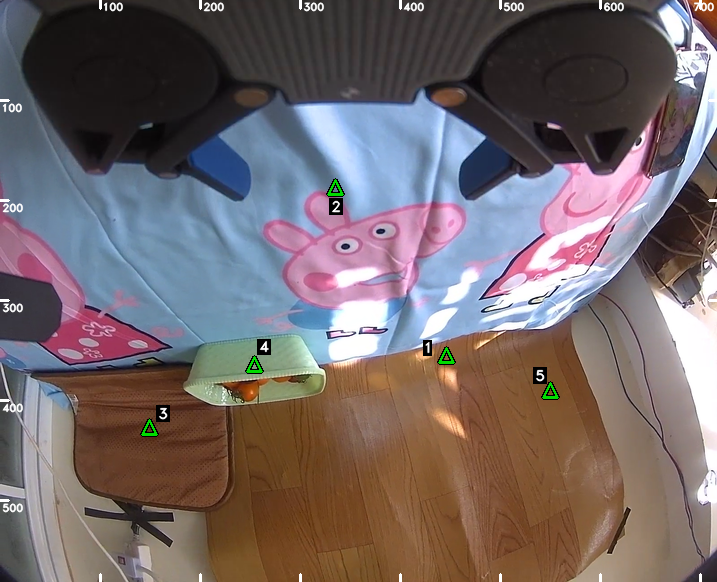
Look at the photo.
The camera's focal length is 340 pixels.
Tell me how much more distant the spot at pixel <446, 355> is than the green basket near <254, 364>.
223 mm
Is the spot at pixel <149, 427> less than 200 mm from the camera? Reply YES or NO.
NO
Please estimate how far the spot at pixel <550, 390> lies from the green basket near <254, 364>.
551 mm
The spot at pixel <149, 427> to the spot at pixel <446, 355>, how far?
566 mm
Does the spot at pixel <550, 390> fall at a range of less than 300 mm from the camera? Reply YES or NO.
NO
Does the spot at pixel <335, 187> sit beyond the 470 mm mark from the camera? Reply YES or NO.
NO
